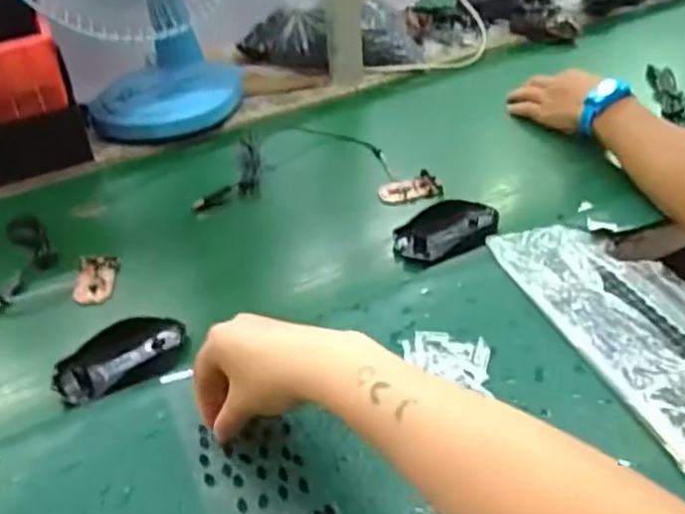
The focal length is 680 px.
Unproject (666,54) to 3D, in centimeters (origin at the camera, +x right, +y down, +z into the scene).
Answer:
(49.7, -31.1, 107.4)

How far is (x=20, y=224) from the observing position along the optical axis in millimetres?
765

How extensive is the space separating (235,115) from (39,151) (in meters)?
0.263

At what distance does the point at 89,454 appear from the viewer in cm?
49.5

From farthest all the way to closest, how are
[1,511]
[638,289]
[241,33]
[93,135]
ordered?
[241,33]
[93,135]
[638,289]
[1,511]

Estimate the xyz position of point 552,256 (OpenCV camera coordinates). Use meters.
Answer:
(0.190, 0.000, 0.624)

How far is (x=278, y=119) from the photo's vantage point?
0.918 metres

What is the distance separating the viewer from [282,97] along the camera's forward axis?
0.970m

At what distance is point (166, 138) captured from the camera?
3.004 ft

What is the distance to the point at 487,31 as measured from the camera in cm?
110.3

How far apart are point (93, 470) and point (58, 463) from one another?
0.102ft

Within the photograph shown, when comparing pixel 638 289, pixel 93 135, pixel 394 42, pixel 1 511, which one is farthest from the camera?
pixel 394 42

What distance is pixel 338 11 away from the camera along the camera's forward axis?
94.4 cm

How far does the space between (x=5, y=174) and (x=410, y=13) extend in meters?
0.660

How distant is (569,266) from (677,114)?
1.227ft

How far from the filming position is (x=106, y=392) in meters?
0.544

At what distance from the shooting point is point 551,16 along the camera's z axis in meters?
1.079

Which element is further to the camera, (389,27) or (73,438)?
(389,27)

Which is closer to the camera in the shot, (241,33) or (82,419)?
(82,419)

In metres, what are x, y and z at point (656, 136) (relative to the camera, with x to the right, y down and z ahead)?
(0.297, -0.113, 0.658)

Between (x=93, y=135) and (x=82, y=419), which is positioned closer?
(x=82, y=419)

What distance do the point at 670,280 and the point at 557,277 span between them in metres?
0.097

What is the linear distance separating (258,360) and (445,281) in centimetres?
26.2
